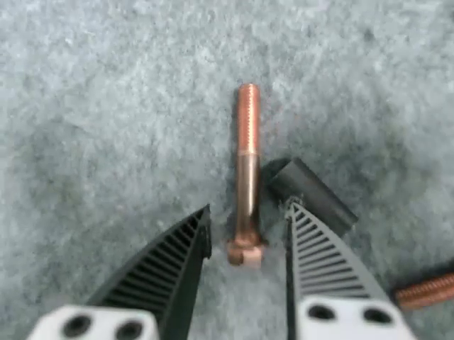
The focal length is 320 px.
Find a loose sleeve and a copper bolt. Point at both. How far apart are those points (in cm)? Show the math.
Loose sleeve: pixel (308, 191), depth ≈ 12.1 cm
Copper bolt: pixel (247, 141), depth ≈ 13.0 cm
Difference across the image ≈ 3.0 cm
Depth difference = 13.0 - 12.1 = 0.9 cm
Distance = √(difference across the image² + depth difference²) = √(3.0² + 0.9²) = 3.1 cm
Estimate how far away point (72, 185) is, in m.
0.15
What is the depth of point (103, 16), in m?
0.15
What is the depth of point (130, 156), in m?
0.15
